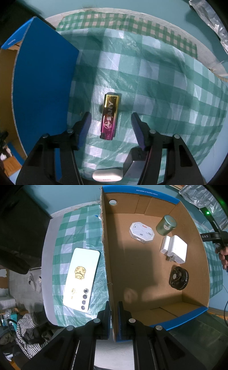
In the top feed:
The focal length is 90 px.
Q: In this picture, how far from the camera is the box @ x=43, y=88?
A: That's 80mm.
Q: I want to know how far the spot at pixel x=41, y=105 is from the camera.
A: Maybe 79mm.
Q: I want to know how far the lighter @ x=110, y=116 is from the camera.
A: 131mm, roughly.
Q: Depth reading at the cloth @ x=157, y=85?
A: Looks like 132mm.
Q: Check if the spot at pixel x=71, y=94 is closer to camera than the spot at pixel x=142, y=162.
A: no
